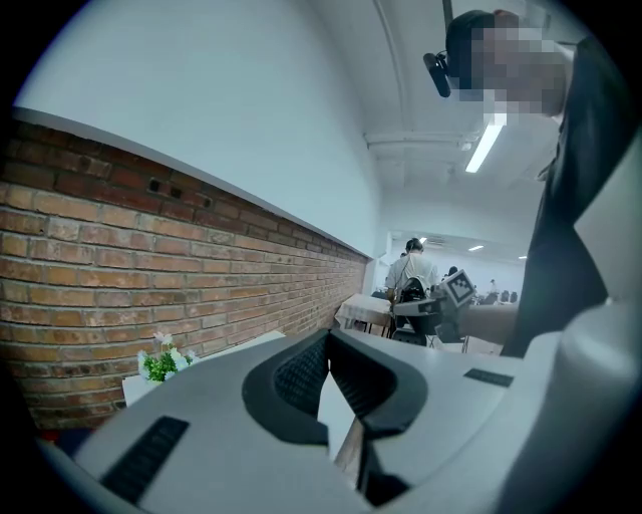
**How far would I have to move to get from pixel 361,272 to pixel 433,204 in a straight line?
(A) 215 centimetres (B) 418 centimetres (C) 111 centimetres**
(A)

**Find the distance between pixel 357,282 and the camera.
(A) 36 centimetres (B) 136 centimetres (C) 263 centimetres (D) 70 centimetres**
(C)

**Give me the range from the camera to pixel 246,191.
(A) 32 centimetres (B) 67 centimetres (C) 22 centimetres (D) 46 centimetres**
(D)

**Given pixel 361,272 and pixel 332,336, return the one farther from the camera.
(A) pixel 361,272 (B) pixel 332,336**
(A)

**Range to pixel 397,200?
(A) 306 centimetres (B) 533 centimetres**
(A)

